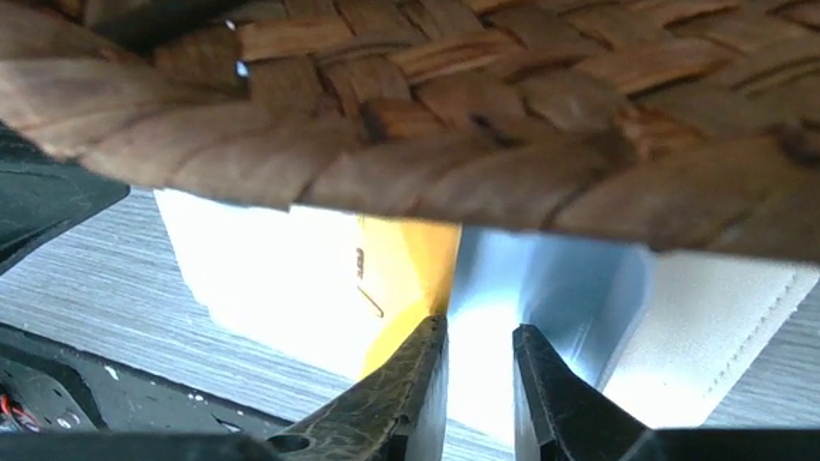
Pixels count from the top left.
- range to the brown woven basket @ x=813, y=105: 3.8 centimetres.
- the brown woven basket sideways correction: 2.3 centimetres to the right.
